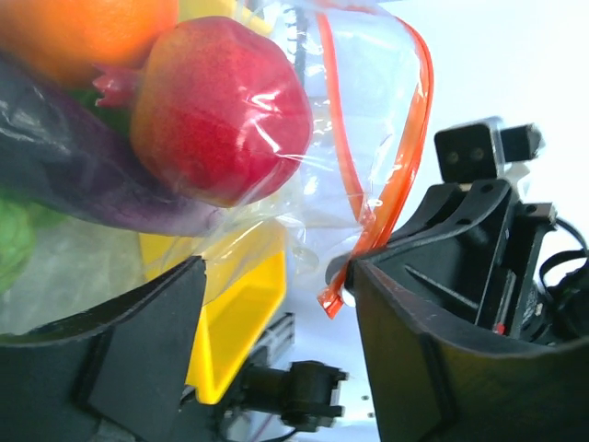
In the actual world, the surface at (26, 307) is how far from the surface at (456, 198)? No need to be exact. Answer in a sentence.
My estimate is 27 centimetres.

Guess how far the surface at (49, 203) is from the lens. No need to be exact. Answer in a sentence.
That's 13 centimetres.

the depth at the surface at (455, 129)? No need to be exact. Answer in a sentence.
That's 25 centimetres.

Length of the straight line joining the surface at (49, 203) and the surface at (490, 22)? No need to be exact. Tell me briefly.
Just about 89 centimetres.

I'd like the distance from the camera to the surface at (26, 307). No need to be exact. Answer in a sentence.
It's 22 centimetres away.

